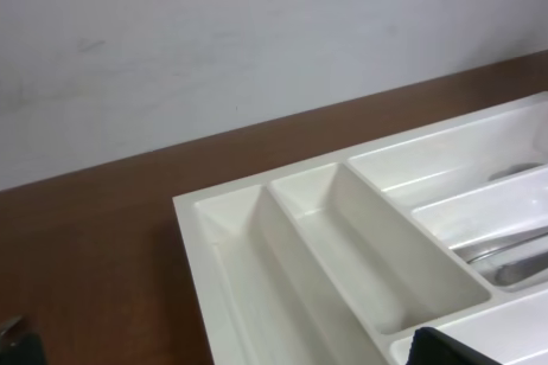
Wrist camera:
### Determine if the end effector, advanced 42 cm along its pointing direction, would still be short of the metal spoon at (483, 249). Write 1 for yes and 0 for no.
0

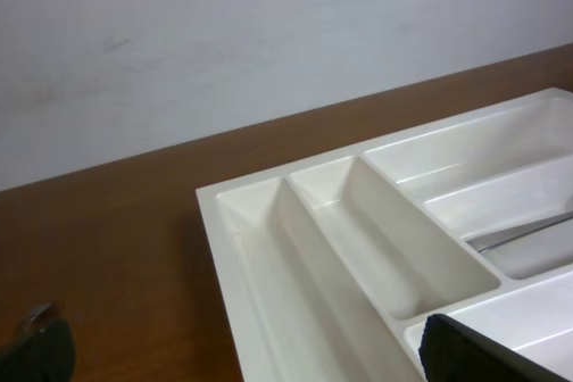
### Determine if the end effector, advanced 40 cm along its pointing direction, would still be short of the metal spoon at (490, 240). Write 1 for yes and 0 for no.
0

